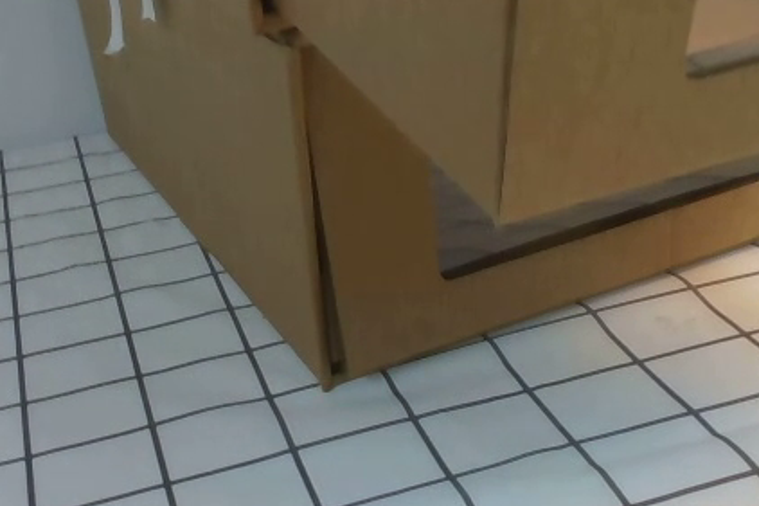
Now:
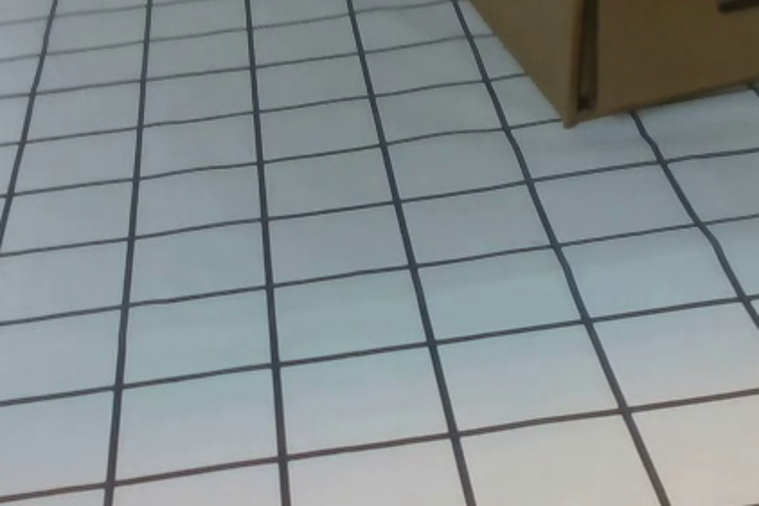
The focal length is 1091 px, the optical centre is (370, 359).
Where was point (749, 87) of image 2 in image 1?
[483, 338]
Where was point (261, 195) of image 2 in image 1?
[29, 492]
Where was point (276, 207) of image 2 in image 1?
[44, 504]
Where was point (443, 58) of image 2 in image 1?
[207, 331]
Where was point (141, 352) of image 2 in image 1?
out of view
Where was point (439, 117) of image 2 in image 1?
[206, 392]
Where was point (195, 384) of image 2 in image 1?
out of view
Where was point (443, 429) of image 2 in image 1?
out of view
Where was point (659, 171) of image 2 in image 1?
[411, 428]
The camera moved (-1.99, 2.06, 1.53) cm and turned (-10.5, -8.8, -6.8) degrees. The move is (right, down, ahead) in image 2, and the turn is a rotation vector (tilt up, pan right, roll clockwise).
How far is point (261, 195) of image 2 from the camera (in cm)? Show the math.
Match in image 1: (29, 492)
Lens distortion: small
Without the rotation = (29, 492) rotated by (10.5, 8.8, 6.8) degrees = (205, 260)
Parallax in y = 260 - 195 = 65 px
Pixels from centre = 260 - 359 = -99 px
Depth = (focal length * move down - pixels from centre * move ahead) / parallax = (1091 * 2.06 - (-99) * 1.53) / 65 = (2247.46 - (-151.47)) / 65 = 2398.93 / 65 = 36.9 cm
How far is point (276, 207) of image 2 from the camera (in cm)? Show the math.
Match in image 1: (44, 504)
Lens distortion: small
Without the rotation = (44, 504) rotated by (10.5, 8.8, 6.8) degrees = (218, 273)
Parallax in y = 273 - 207 = 66 px
Pixels from centre = 273 - 359 = -86 px
Depth = (focal length * move down - pixels from centre * move ahead) / parallax = (1091 * 2.06 - (-86) * 1.53) / 66 = (2247.46 - (-131.58)) / 66 = 2379.04 / 66 = 36.0 cm
